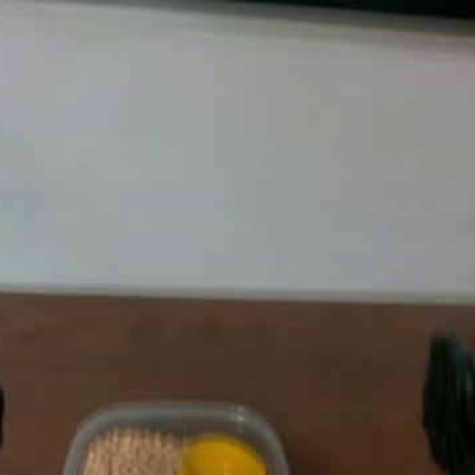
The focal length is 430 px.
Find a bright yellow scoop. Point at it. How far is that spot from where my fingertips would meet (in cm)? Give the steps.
Where the fingertips would meet: at (198, 392), depth ~ 9.5 cm
Bright yellow scoop: at (219, 454), depth ~ 33.3 cm
Forward = object depth - fingertip depth = 33.3 - 9.5 = 23.8 cm
Right of the fingertips ~ 1.6 cm
Down from the fingertips ~ 13.6 cm
Total distance = sqrt(forward**2 + right**2 + down**2) = sqrt(23.8**2 + 1.6**2 + 13.6**2) = 27.5 cm
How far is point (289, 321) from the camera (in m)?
0.615
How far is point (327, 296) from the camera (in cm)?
67.3
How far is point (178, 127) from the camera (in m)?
0.538
